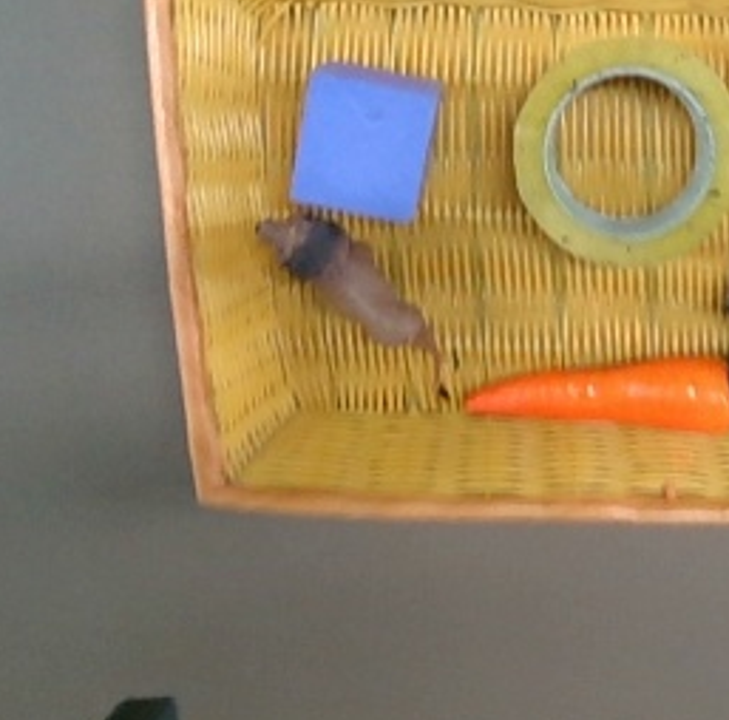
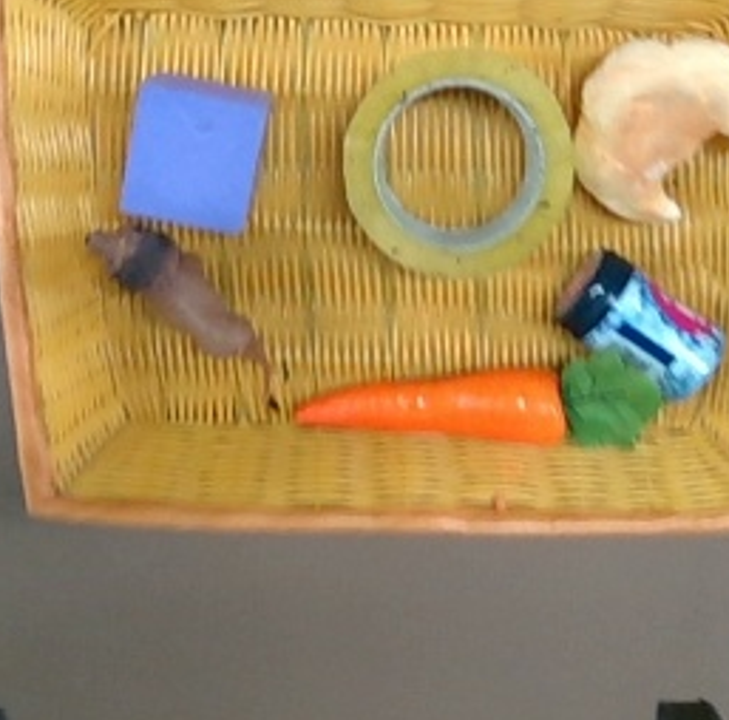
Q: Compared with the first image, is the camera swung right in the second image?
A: yes
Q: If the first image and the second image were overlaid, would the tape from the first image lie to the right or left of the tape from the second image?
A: right
